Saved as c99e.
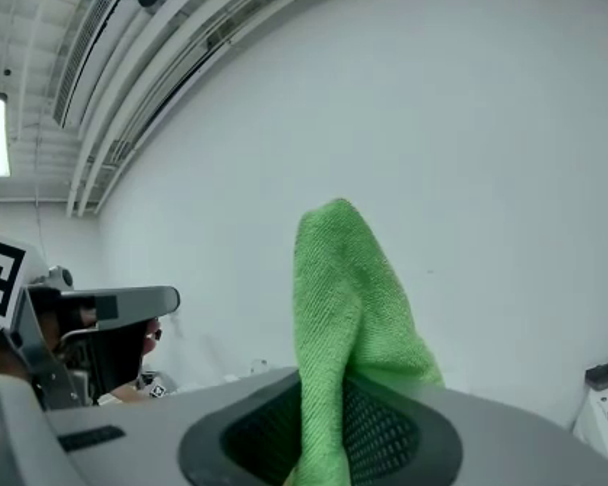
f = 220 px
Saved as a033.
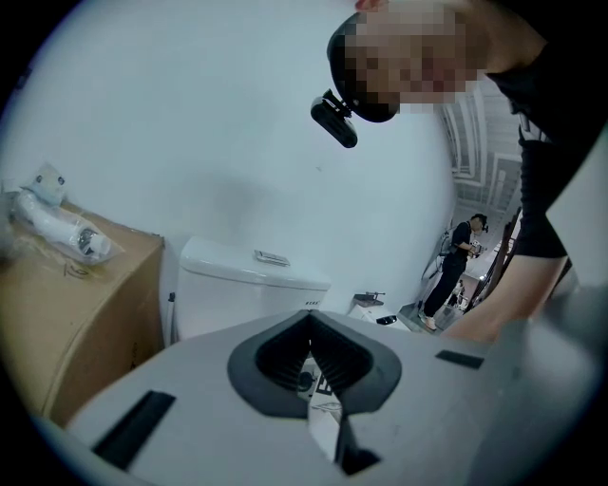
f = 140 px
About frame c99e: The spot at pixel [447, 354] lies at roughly 0.601 meters from the camera.
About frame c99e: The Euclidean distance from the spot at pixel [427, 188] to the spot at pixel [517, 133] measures 0.371 meters.
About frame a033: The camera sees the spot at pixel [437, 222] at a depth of 1.437 meters.
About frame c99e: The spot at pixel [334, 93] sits 0.837 meters from the camera.
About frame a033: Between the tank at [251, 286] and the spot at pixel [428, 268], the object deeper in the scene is the spot at pixel [428, 268].
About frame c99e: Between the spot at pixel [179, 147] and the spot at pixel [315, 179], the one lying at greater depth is the spot at pixel [179, 147].
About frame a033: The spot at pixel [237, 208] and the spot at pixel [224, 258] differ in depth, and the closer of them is the spot at pixel [224, 258].
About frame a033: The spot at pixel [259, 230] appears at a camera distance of 0.445 meters.
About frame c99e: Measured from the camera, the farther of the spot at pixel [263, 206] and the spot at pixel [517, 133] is the spot at pixel [263, 206].
